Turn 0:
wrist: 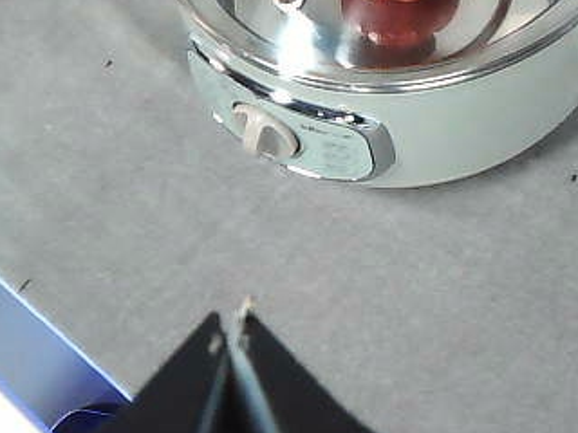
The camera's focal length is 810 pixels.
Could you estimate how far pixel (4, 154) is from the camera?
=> about 52.4 cm
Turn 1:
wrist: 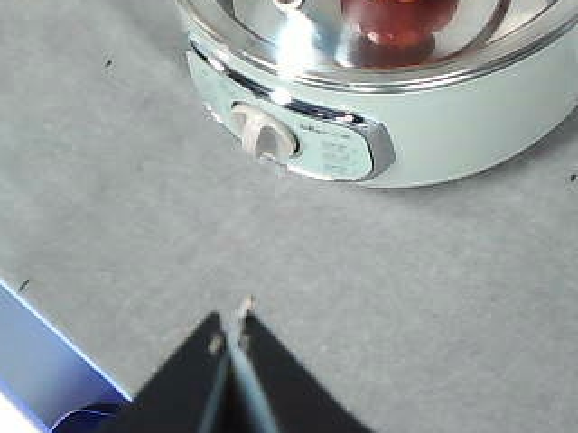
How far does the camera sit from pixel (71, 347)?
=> about 47.7 cm
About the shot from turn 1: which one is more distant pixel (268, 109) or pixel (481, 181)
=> pixel (481, 181)
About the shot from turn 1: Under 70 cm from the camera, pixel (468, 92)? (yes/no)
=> yes
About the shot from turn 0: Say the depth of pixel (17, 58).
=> about 54.8 cm
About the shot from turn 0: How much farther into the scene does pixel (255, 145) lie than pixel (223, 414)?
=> about 29.3 cm
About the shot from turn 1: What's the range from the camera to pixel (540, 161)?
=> about 47.6 cm
